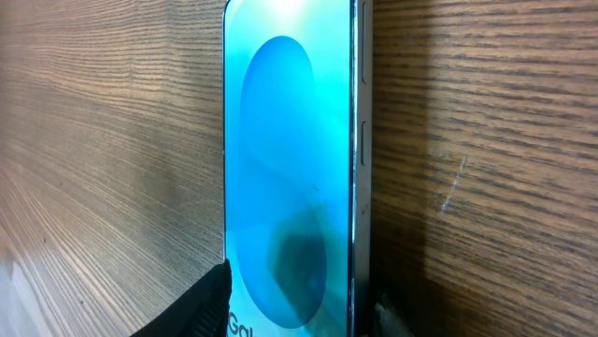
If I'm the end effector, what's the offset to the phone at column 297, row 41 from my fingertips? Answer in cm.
Right 0.0 cm, up 6.8 cm and forward 2.4 cm
